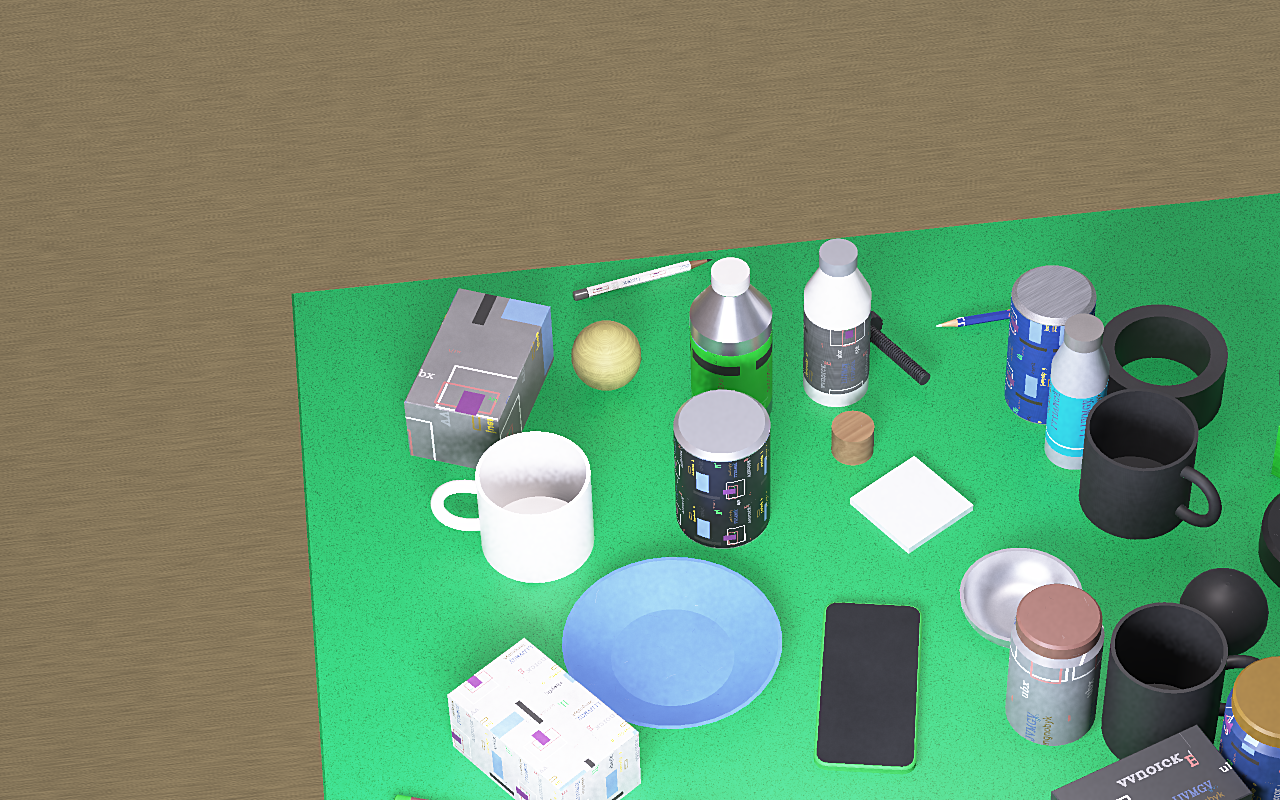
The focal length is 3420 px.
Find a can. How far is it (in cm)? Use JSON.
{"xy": [722, 468], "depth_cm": 258.4}
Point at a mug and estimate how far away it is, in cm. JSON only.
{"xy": [528, 506], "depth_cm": 268.8}
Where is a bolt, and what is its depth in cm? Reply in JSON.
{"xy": [895, 351], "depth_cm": 277.0}
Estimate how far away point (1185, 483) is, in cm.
262.8
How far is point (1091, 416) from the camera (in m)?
2.634
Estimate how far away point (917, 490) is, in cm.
268.5
